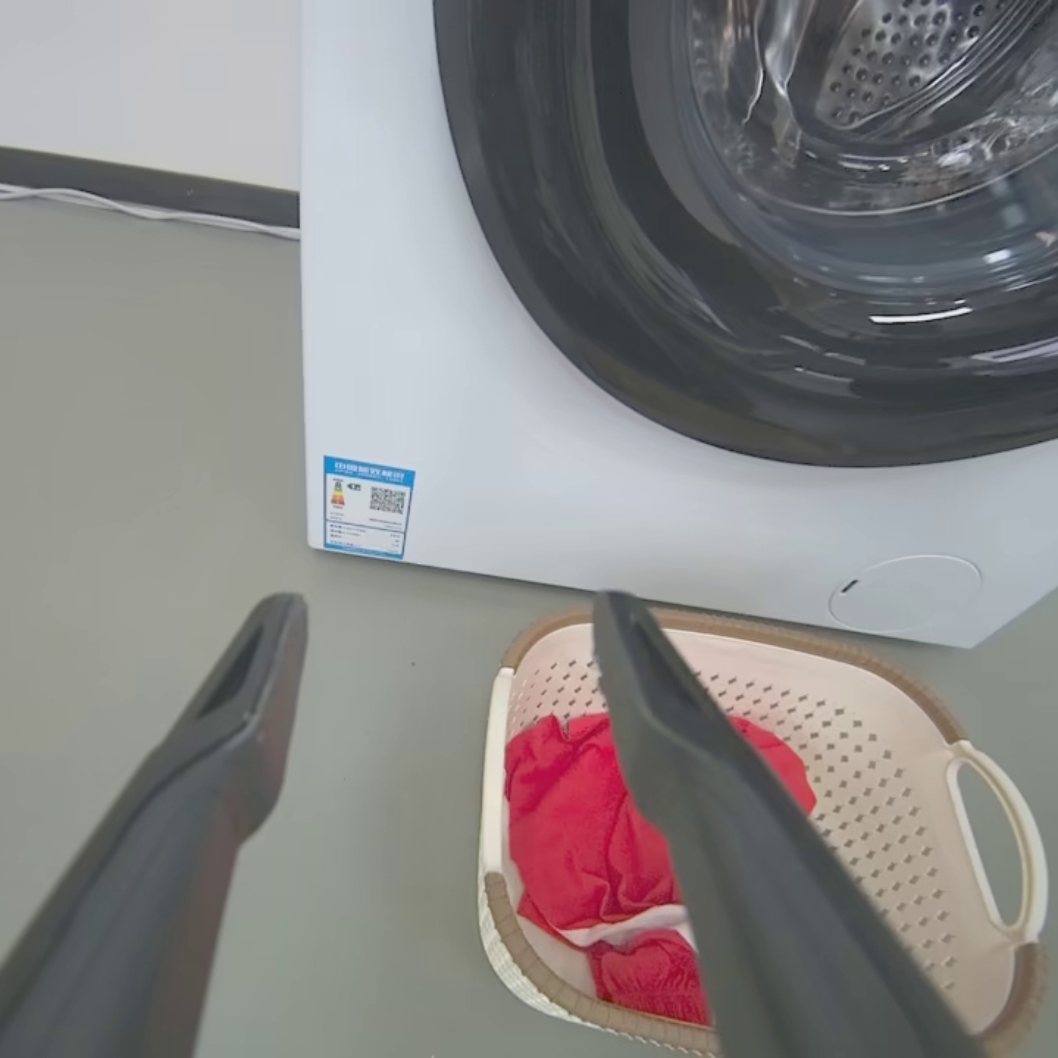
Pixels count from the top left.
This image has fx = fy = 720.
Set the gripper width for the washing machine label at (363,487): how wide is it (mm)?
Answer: 67 mm
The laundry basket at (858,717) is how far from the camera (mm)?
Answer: 495 mm
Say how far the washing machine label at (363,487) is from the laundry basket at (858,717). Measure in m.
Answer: 0.392 m
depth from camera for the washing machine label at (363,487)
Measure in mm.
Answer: 562 mm
